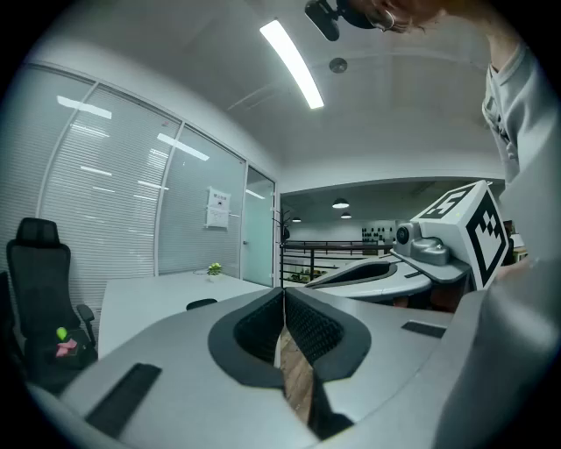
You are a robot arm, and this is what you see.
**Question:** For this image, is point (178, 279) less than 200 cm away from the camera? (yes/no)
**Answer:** Yes.

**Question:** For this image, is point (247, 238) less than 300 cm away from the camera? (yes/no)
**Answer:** Yes.

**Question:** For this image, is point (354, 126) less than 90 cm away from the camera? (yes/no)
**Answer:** No.

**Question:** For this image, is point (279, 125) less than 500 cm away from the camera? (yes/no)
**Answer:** Yes.

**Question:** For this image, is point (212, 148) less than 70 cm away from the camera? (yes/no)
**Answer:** No.

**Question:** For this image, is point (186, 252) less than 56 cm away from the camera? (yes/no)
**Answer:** No.

